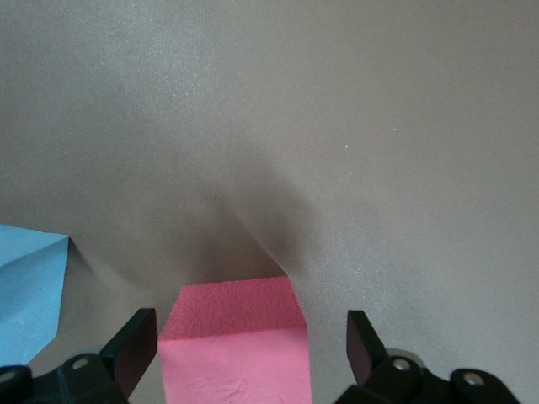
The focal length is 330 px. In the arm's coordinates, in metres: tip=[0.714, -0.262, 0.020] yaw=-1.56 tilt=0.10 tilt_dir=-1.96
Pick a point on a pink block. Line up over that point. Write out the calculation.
Pink block: at (234, 344)
Spot straight below the gripper: (251, 328)
Gap right in the image ≈ -0.007 m
Gap up in the image ≈ 0.011 m, ignoring height (the point only appears below the landing spot because of the viewpoint)
Image right, in the arm's axes = (cos(yaw), sin(yaw)) = (cos(-1.56), sin(-1.56)) = (0.011, -1.000)
Image up, in the arm's axes = (-sin(yaw), cos(yaw)) = (1.000, 0.011)
Move = gap right × image right + gap up × image up = -0.007 × (0.011, -1.000) + 0.011 × (1.000, 0.011) = (0.011, 0.007) m
Target = tip + move = (0.714, -0.262) + (0.011, 0.007) = (0.725, -0.255) m
Distance to move = √(0.011² + 0.007²) = 0.013 m
Already lined up (within 0.02 m)? 0.013 < 0.02, so yes
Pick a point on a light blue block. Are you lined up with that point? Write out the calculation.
Light blue block: at (32, 256)
Spot straight below the gripper: (251, 328)
Gap right in the image ≈ -0.099 m
Gap up in the image ≈ 0.043 m
Image right, in the arm's axes = (cos(yaw), sin(yaw)) = (cos(-1.56), sin(-1.56)) = (0.011, -1.000)
Image up, in the arm's axes = (-sin(yaw), cos(yaw)) = (1.000, 0.011)
Move = gap right × image right + gap up × image up = -0.099 × (0.011, -1.000) + 0.043 × (1.000, 0.011) = (0.042, 0.099) m
Target = tip + move = (0.714, -0.262) + (0.042, 0.099) = (0.756, -0.163) m
Distance to move = √(0.042² + 0.099²) = 0.108 m
Lined up (within 0.02 m)? 0.108 ≥ 0.02, so no
